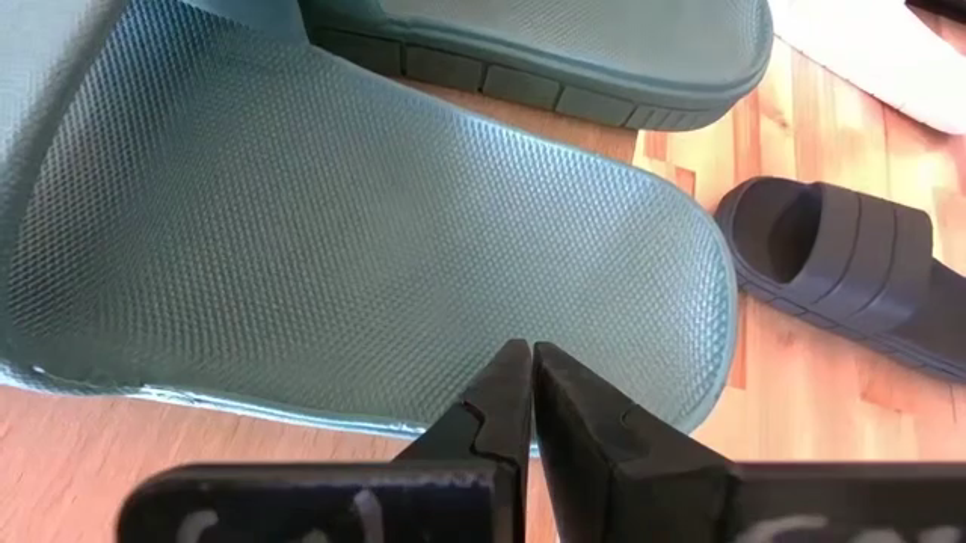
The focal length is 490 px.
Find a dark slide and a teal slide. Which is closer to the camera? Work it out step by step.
Dark slide: pixel (830, 243), depth: about 30.6 cm
Teal slide: pixel (293, 236), depth: about 10.8 cm
Compare the depths: 10.8 < 30.6
Closer to the camera: teal slide
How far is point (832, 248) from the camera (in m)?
0.305
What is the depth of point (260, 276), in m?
0.104
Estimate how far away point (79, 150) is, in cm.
9.9
